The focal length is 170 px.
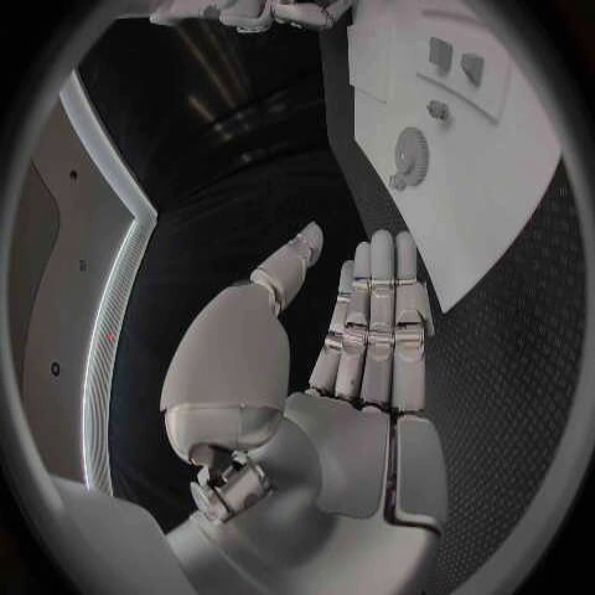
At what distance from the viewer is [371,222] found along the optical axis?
37.4cm

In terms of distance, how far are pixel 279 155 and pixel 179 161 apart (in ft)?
2.77

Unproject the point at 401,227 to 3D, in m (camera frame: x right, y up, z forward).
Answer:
(0.164, 0.092, 0.233)

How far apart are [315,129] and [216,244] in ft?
3.25

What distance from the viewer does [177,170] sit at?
1051mm

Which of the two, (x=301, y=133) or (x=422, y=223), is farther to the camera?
(x=301, y=133)

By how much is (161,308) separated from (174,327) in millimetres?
228

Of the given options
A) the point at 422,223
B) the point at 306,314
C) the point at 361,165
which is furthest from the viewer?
the point at 306,314

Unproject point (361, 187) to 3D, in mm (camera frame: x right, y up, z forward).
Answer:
(161, 231, 382)

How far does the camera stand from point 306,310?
0.77m

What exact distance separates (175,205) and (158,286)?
761 mm

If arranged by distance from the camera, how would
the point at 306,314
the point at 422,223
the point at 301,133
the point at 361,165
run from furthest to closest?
the point at 301,133 → the point at 306,314 → the point at 361,165 → the point at 422,223

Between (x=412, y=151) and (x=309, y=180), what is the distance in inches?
41.94

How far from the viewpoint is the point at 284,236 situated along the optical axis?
3.087 ft

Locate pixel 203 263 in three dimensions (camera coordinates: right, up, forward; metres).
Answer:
(-0.637, 0.189, 1.006)

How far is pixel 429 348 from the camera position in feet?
0.66

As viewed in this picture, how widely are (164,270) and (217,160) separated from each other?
2.753 feet

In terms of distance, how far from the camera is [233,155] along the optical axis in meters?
1.10

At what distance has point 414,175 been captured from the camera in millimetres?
151

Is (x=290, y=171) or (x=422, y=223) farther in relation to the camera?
(x=290, y=171)

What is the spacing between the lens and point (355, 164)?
0.38 m

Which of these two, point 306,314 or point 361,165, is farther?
point 306,314

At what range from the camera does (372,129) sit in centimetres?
22.9
